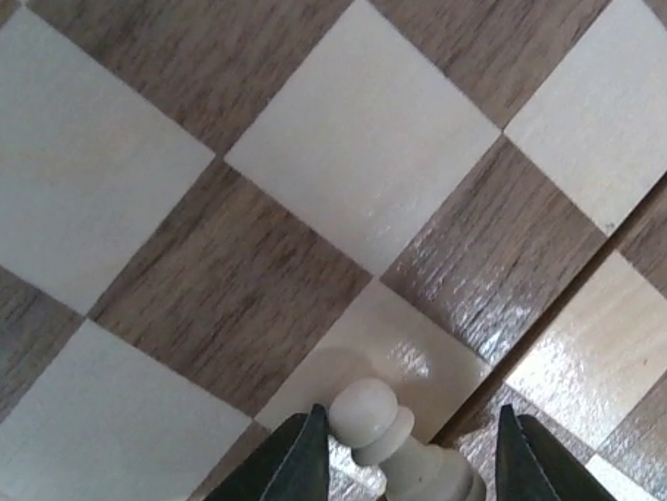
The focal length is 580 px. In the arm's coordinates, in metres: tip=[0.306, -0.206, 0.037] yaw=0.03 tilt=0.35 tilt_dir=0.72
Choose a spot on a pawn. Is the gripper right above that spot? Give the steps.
Pawn: at (435, 494)
Where the gripper would land: (415, 442)
Gap right in the image ≈ 0.002 m
Gap up in the image ≈ -0.007 m
Image right, in the arm's axes = (cos(yaw), sin(yaw)) = (cos(0.03), sin(0.03)) = (1.000, 0.030)
Image up, in the arm's axes = (-sin(yaw), cos(yaw)) = (-0.030, 1.000)
Move = gap right × image right + gap up × image up = 0.002 × (1.000, 0.030) + (-0.007) × (-0.030, 1.000) = (0.002, -0.007) m
Goal = tip + move = (0.306, -0.206) + (0.002, -0.007) = (0.308, -0.213) m
Length of the move = √(0.002² + (-0.007)²) = 0.007 m
Lined up (within 0.02 m)? 0.007 < 0.02, so yes
